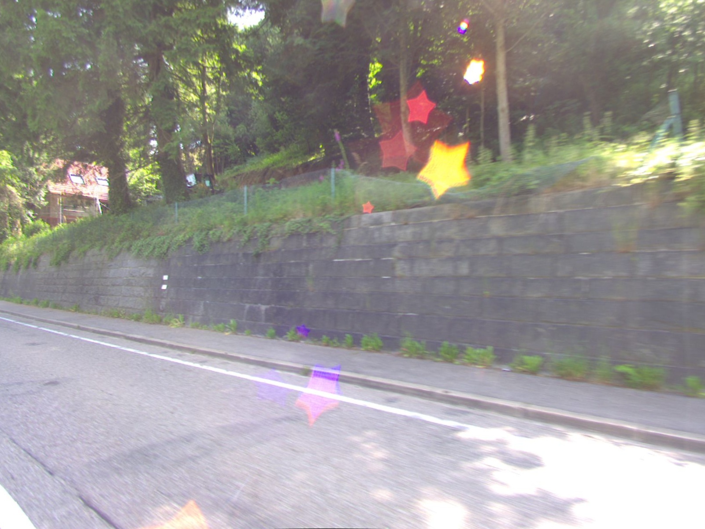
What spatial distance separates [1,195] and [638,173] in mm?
43024

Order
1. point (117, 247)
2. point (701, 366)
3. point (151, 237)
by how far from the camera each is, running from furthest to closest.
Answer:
point (117, 247) → point (151, 237) → point (701, 366)

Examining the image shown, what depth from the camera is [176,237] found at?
12.3 meters

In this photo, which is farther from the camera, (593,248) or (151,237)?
(151,237)

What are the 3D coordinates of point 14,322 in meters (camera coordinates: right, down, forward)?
(-12.30, 2.06, 15.44)

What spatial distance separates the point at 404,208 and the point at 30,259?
23686 millimetres

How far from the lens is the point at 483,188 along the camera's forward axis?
295 inches

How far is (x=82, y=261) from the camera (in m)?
17.2

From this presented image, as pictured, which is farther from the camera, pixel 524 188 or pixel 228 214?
pixel 228 214

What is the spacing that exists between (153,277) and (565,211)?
11.1 m

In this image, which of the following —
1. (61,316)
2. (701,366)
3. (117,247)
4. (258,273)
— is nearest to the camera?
(701,366)

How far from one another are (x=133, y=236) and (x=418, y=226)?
435 inches

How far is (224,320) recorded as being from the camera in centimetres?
1017

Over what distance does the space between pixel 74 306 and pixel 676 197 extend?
61.0 ft

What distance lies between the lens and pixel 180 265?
12.0 meters

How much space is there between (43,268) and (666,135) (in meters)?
24.6

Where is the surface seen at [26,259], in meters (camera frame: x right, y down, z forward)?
(-17.69, -0.24, 23.02)

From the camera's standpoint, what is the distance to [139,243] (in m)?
14.2

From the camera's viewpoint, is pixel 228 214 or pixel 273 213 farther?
pixel 228 214

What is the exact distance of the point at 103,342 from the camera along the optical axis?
412 inches

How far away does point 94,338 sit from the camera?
36.4ft

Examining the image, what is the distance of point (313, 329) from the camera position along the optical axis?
843 centimetres

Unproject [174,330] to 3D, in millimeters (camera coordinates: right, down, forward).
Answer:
(-4608, 1658, 11184)
